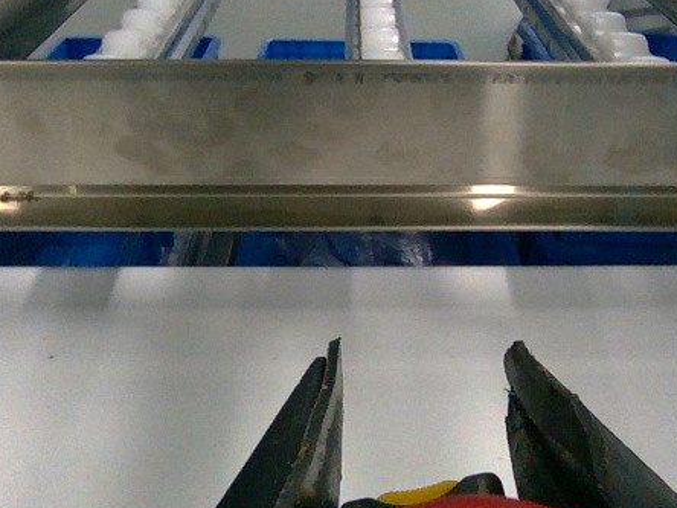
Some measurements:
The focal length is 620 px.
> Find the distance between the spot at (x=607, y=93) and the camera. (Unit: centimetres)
Depth: 27.2 centimetres.
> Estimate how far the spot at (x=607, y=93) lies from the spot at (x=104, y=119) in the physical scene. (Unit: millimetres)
Approximately 227 millimetres.
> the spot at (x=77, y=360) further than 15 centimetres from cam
Yes
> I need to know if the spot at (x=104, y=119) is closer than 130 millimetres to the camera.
No
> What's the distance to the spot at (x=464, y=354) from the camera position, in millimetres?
I'd estimate 373 millimetres.
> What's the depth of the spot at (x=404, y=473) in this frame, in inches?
Approximately 12.9 inches.
